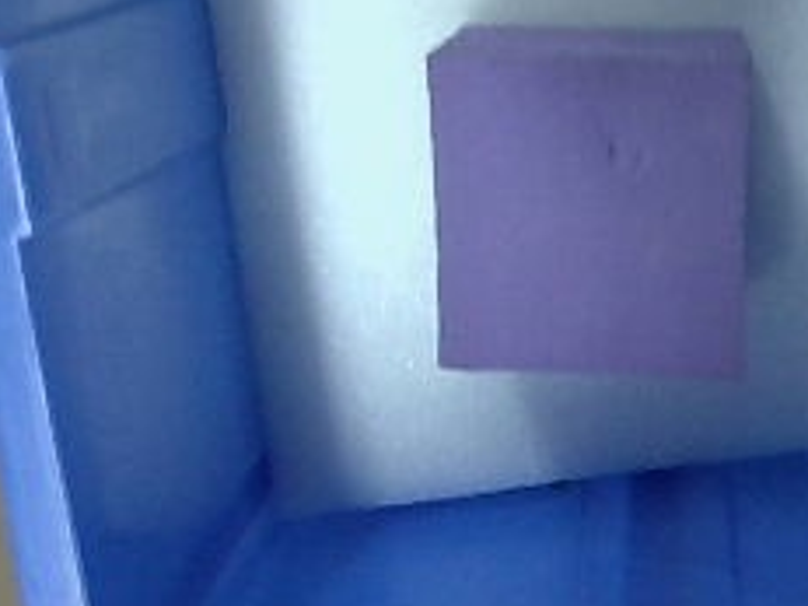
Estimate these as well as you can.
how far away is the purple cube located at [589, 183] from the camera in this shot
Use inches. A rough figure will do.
12
